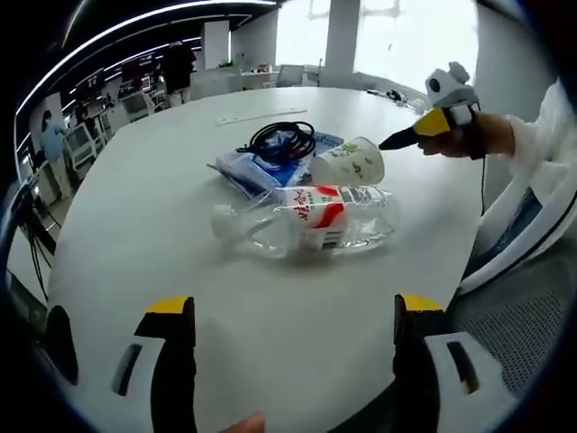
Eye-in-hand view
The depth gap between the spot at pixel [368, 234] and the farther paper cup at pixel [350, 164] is 0.042 m.
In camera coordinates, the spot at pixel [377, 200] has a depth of 0.169 m.
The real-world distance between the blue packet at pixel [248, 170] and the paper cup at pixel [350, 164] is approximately 0.118 m.
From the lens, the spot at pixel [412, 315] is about 0.075 m away.
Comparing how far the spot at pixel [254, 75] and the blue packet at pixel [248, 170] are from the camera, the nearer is the blue packet at pixel [248, 170].
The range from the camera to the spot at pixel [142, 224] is 0.192 m.
